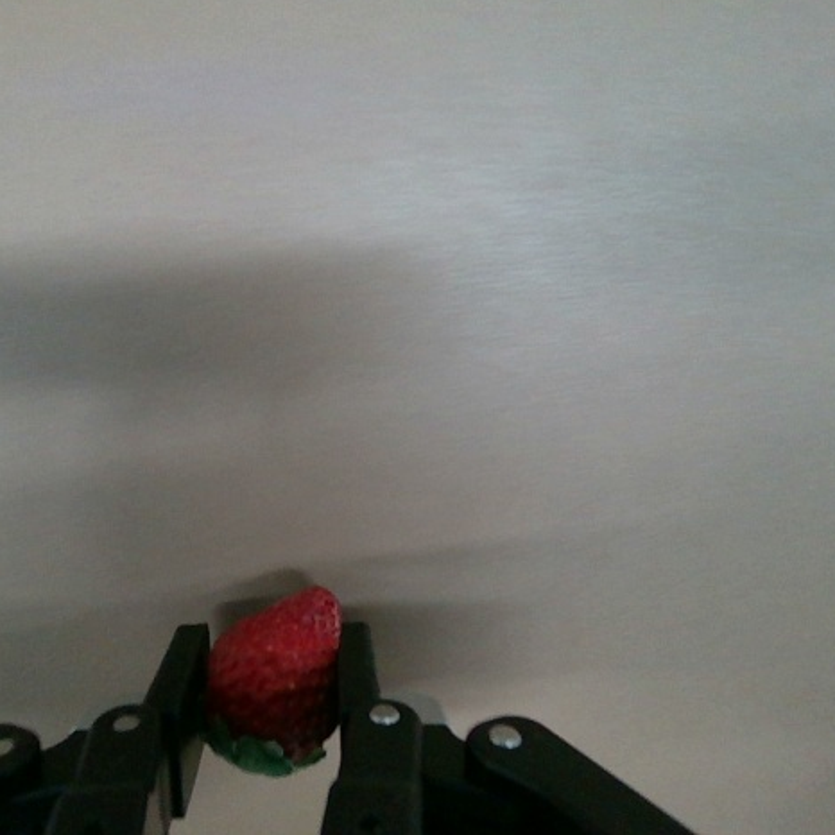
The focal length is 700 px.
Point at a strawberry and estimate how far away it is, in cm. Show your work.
Position in the image: (271, 681)
Edge pixels: (268, 773), (276, 603)
Span in the image = sqrt((276 - 268)^2 + (773 - 603)^2) = 170 px
Physical span: about 3.3 cm
Distance from the camera = focal length * physical span / span in the image = 700 * 3.3 / 170 = 13.6 cm
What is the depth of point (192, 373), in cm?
15.3
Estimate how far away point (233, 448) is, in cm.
15.6
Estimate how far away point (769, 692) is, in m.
0.168
